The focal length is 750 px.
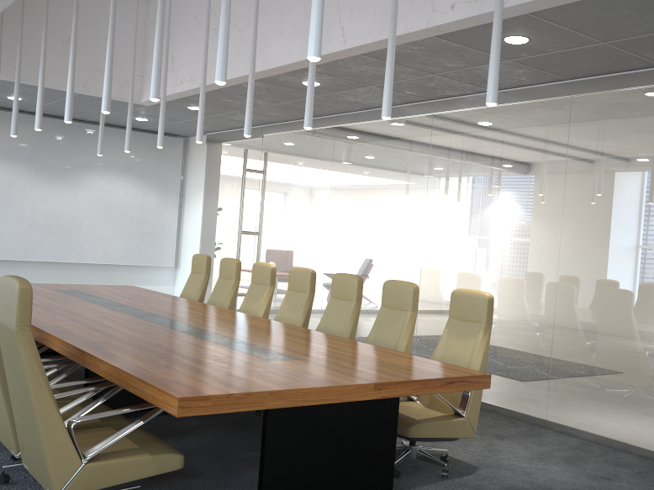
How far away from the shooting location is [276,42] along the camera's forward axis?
7.89 m

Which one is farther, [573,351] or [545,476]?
[573,351]

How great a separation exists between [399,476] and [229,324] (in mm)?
2127

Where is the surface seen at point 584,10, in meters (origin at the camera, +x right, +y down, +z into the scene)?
(1.84, -1.68, 5.29)

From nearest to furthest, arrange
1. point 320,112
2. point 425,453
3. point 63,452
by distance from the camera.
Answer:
1. point 63,452
2. point 425,453
3. point 320,112

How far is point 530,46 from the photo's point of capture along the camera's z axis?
249 inches

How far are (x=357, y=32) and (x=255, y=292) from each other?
10.9ft

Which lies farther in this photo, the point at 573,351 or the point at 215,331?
the point at 573,351

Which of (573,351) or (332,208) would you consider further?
(332,208)

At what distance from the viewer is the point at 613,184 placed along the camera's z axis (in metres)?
6.97

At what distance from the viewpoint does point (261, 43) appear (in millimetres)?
8134

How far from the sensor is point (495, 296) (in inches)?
317

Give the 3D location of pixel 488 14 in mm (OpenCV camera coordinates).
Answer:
(1207, -1717, 5529)

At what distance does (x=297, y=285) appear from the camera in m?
8.01

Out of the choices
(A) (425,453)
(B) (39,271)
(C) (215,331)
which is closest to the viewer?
(A) (425,453)

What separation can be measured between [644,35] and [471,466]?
3657 mm

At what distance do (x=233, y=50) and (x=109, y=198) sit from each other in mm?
5965

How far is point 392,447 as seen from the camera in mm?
4814

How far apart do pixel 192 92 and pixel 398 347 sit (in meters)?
4.95

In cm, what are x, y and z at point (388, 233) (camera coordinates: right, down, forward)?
(80, -15, 957)

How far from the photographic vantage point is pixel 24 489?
189 inches

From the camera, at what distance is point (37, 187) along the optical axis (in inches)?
510

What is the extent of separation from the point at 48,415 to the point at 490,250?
5404 millimetres
